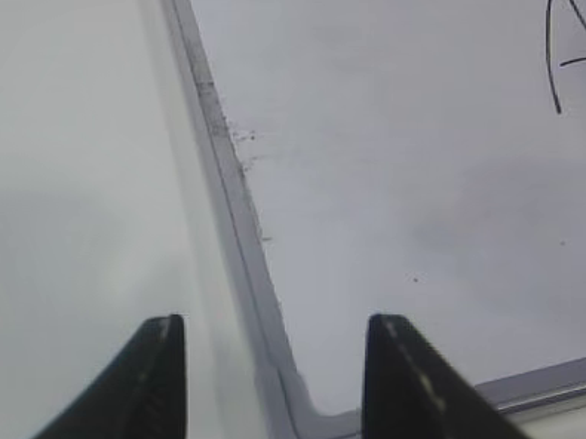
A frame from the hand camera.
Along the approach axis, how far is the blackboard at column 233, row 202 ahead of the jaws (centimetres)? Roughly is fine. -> 25 cm.
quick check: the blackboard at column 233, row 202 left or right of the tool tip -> Left.
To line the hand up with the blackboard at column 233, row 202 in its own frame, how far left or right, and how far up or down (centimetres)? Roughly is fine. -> 2 cm to the left, 7 cm down.
